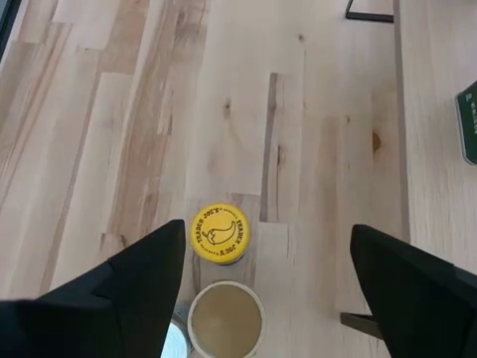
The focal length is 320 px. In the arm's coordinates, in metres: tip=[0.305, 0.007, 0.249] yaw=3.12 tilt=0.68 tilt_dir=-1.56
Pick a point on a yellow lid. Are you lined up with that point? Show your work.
Yellow lid: at (220, 229)
Where the gripper would land if it went straight down: (255, 272)
Offset right in the image ≈ -0.031 m
Offset up in the image ≈ 0.028 m
Image right, in the arm's axes = (cos(yaw), sin(yaw)) = (cos(3.12), sin(3.12)) = (-1.000, 0.022)
Image up, in the arm's axes = (-sin(yaw), cos(yaw)) = (-0.022, -1.000)
Move = offset right × image right + offset up × image up = -0.031 × (-1.000, 0.022) + 0.028 × (-0.022, -1.000) = (0.030, -0.029) m
New position = tip + move = (0.305, 0.007) + (0.030, -0.029) = (0.335, -0.022) m
Length of the move = √(0.030² + (-0.029)²) = 0.042 m
Lined up (within 0.02 m)? 0.042 ≥ 0.02, so no
